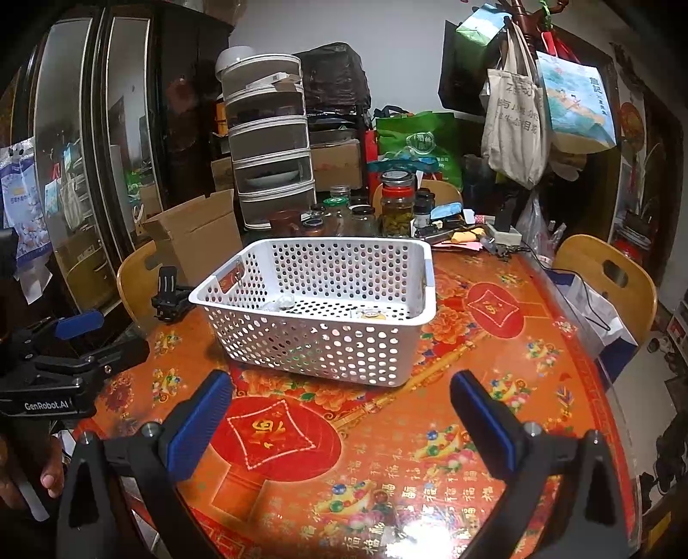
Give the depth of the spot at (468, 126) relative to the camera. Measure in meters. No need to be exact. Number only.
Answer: 1.01
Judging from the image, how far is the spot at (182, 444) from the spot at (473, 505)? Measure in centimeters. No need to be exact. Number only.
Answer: 27
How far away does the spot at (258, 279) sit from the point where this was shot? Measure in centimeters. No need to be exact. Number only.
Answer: 47
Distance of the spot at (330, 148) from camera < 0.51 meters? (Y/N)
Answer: N
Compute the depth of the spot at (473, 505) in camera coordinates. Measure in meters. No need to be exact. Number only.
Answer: 0.17
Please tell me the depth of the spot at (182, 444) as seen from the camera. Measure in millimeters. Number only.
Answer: 66
